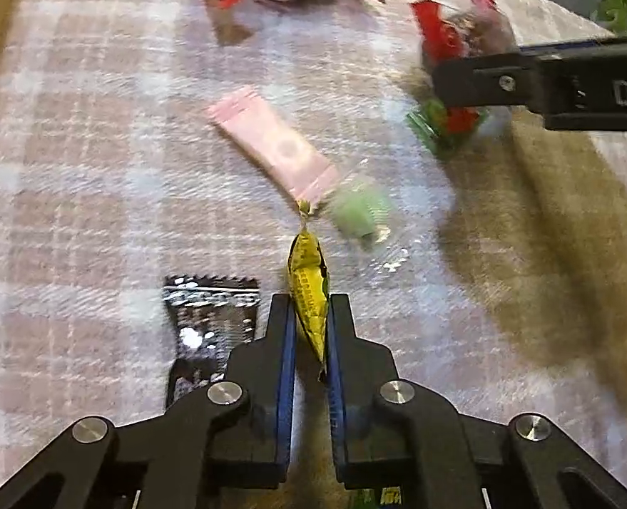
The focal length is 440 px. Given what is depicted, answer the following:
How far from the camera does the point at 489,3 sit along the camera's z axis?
0.166m

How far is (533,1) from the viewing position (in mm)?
243

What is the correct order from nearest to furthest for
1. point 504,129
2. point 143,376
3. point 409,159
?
1. point 143,376
2. point 409,159
3. point 504,129

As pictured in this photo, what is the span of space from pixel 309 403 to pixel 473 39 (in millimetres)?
145

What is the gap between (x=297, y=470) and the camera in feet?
0.394

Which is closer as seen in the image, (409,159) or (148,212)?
(148,212)

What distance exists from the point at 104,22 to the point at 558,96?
15.8 centimetres

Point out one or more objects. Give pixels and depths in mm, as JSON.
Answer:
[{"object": "yellow candy wrapper", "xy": [307, 290], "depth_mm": 124}, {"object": "pink sachet", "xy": [271, 148], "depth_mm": 141}, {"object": "checked tablecloth", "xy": [90, 177], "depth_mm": 124}, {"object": "black packet", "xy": [204, 326], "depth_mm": 120}, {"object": "pale green wrapped candy", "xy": [360, 212], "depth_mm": 151}]

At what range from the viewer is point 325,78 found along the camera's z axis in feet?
0.535

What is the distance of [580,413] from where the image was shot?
159 millimetres

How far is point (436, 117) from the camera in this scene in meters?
0.168

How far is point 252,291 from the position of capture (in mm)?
130

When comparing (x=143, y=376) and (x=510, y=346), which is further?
(x=510, y=346)

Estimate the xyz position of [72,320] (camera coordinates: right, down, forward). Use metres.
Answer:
(-0.069, 0.021, 0.112)

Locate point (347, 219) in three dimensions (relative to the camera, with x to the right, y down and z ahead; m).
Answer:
(0.012, -0.012, 0.149)

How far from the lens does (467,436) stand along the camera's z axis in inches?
2.88

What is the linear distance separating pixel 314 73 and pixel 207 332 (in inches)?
4.19

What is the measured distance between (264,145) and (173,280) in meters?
0.053
